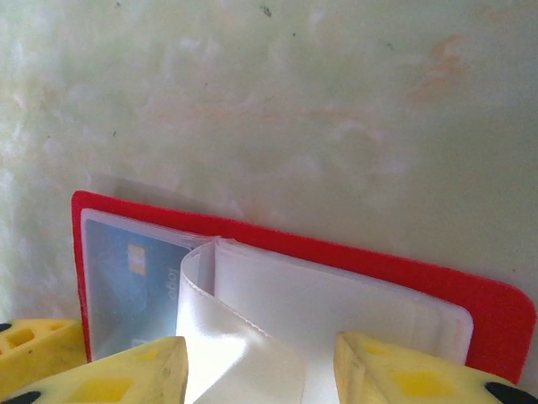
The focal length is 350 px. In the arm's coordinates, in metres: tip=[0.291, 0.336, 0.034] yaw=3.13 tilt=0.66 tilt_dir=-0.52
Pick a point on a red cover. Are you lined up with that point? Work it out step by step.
Red cover: pixel (503, 313)
Spot straight below the gripper: (287, 330)
Offset right in the picture ~ 0.053 m
Offset up in the picture ~ 0.015 m
Picture right, in the arm's axes = (cos(yaw), sin(yaw)) = (cos(3.13), sin(3.13)) = (-1.000, 0.012)
Picture up, in the arm's axes = (-sin(yaw), cos(yaw)) = (-0.012, -1.000)
Move = offset right * picture right + offset up * picture up = 0.053 * (-1.000, 0.012) + 0.015 * (-0.012, -1.000) = (-0.053, -0.014) m
Target = tip + move = (0.291, 0.336) + (-0.053, -0.014) = (0.238, 0.322) m
Length of the move = sqrt((-0.053)**2 + (-0.014)**2) = 0.055 m
Lined up (within 0.02 m)? 0.055 >= 0.02, so no
